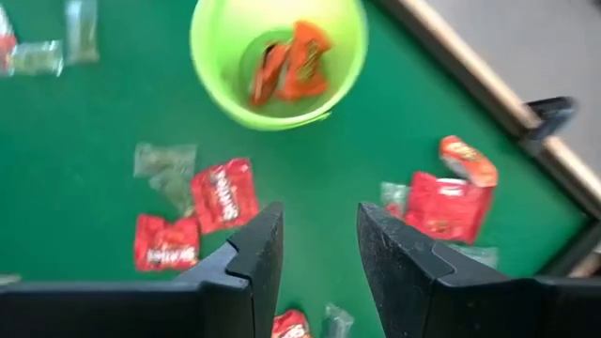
**with the lime basket at pixel <237, 24> as reference, is the orange candy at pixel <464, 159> up or down in the image**
Down

**Would moving the orange candy left or right bring it to the horizontal centre of the image?**
Left

**would moving the gripper left put more distance between it and the lime basket at pixel <237, 24>? (Y/N)**
N

**To head to the red wrapper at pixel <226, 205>, should the lime basket at pixel <237, 24> move down or up in the image?**
Down

